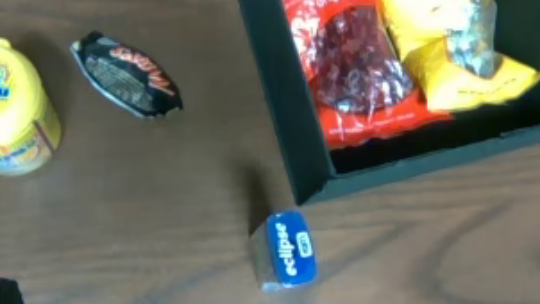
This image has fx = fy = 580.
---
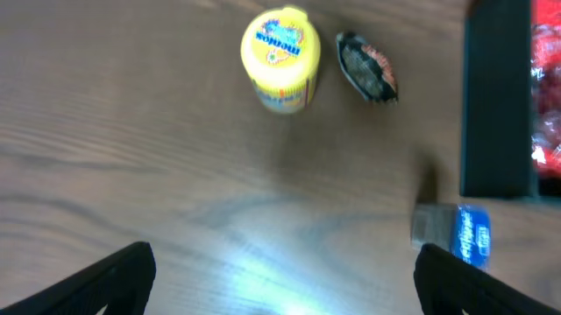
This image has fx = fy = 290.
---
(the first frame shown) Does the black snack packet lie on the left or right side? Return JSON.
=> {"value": "left"}
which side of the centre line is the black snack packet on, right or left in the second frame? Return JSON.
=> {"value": "right"}
